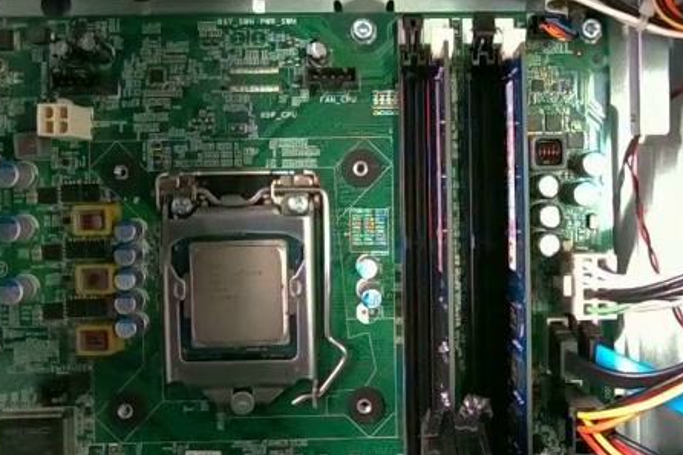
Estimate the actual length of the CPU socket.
7.4 centimeters.
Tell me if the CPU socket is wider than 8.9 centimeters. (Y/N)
N.
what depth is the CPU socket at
18.6 centimeters.
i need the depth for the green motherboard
18.9 centimeters.
